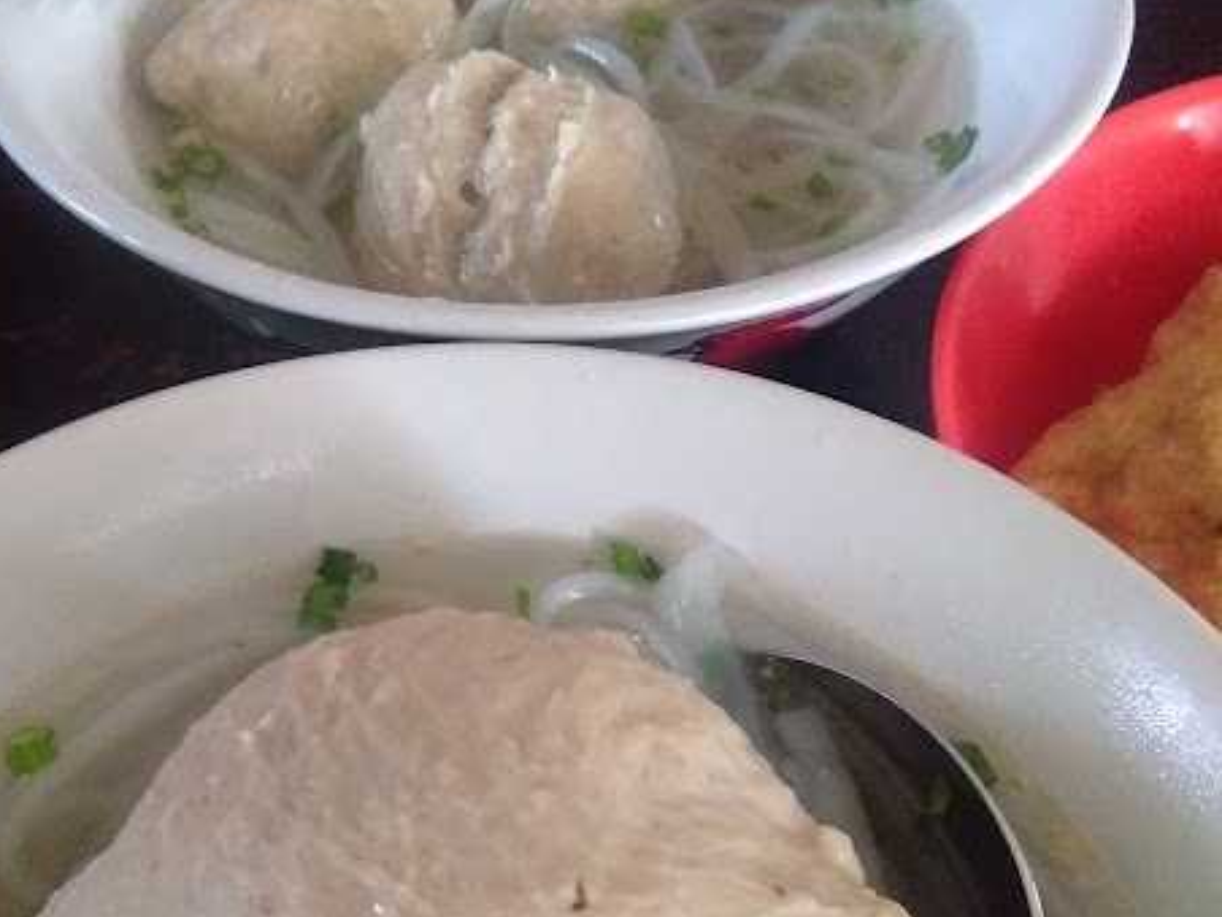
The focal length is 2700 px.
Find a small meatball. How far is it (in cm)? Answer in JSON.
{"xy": [515, 187], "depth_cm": 41.5}
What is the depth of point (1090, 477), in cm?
42.6
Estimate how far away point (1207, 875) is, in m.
0.336
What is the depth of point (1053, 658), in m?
0.348
